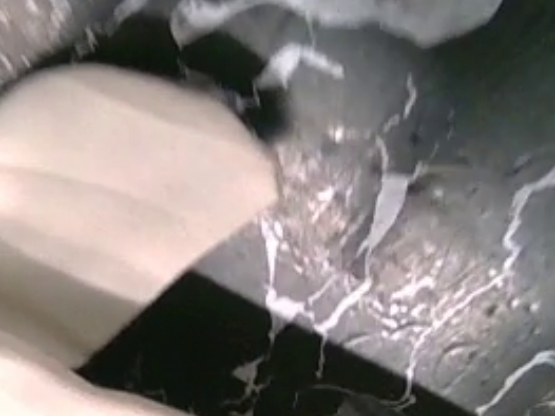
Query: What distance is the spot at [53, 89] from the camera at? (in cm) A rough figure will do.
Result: The depth is 13cm.
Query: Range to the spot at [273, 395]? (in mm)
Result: 183mm from the camera.
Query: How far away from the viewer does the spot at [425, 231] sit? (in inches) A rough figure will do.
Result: 6in or so.
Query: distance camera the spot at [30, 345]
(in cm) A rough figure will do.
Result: Its depth is about 15cm.
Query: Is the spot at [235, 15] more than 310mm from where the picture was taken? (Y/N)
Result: N
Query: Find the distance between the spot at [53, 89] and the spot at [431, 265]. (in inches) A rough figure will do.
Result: The distance is about 3in.
